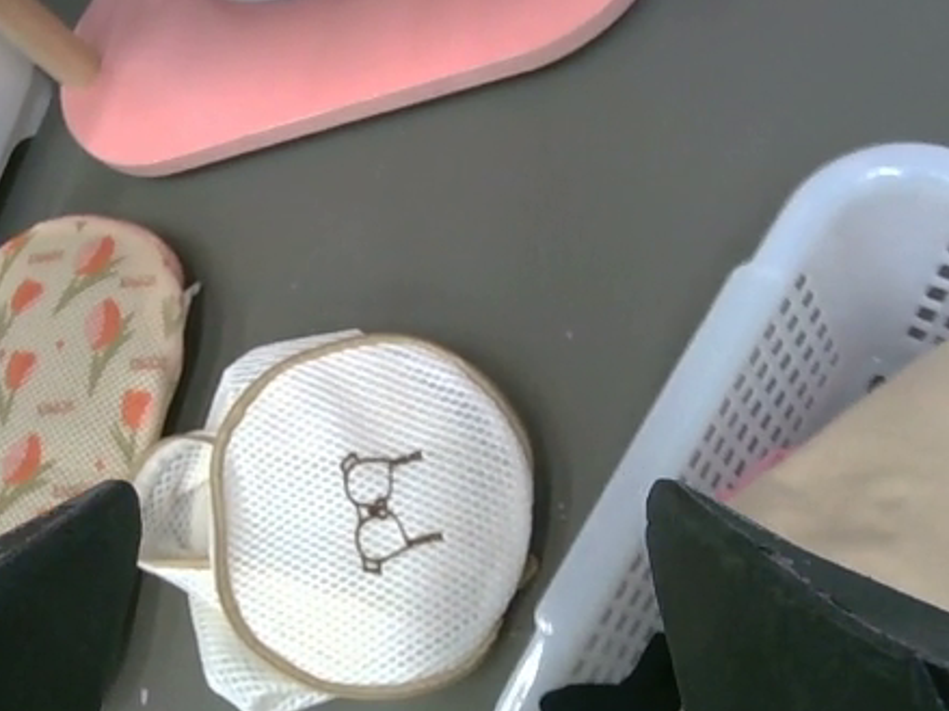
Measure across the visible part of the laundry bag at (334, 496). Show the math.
Physical size ≈ 17.2 cm
Edge pixels: (309, 338), (366, 698)
Apparent size = √((366 - 309)² + (698 - 338)²) = 364 px
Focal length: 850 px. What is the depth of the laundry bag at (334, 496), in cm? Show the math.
Depth = focal length · physical size / apparent size = 850 · 17.2 / 364 = 40.2 cm
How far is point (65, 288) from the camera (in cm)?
48.2
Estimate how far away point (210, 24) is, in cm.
52.9
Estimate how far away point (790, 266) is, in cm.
28.4
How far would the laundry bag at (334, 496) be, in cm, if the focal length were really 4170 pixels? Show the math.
Depth = focal length · physical size / apparent size = 4170 · 17.2 / 364 = 197.0 cm
